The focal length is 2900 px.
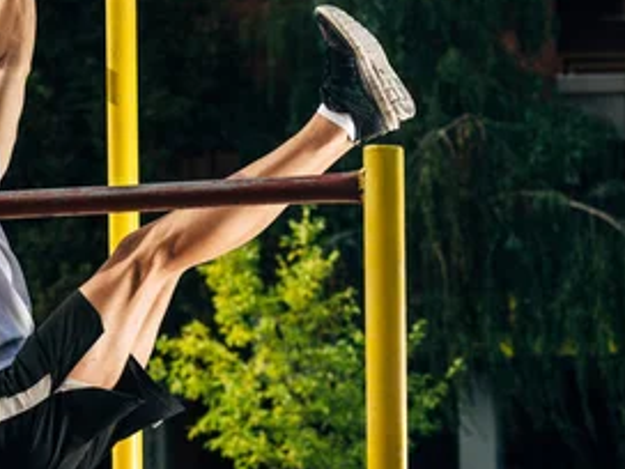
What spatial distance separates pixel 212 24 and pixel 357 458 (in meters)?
12.9

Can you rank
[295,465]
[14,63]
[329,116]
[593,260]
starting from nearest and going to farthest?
[329,116], [14,63], [295,465], [593,260]

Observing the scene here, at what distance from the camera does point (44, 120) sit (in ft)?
132

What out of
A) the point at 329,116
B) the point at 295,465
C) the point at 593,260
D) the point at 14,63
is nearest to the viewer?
the point at 329,116

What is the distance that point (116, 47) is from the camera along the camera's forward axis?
791 centimetres

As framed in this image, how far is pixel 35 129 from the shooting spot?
3991cm

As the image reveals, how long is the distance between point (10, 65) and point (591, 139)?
31.9 m

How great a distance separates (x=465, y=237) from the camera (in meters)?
36.9

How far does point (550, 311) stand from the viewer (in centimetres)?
3746

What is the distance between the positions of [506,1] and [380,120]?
3390 cm

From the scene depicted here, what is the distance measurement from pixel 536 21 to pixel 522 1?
0.35 meters

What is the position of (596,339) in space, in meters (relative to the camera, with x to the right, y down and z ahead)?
(3.62, 1.34, 37.27)

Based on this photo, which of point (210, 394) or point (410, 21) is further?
point (410, 21)

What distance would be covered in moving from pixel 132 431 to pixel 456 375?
3180 centimetres

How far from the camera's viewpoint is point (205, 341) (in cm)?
3152

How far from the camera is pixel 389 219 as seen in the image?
5.58m

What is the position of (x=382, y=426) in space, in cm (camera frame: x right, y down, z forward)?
(13, 37, 560)

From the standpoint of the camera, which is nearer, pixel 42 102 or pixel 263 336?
pixel 263 336

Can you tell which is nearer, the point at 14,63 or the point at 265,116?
the point at 14,63

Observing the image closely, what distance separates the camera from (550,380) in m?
38.7

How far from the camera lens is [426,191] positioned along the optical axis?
36.7 meters

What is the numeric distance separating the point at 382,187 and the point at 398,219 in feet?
0.23

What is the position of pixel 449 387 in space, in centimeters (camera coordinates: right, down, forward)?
(181, 202, 3846)
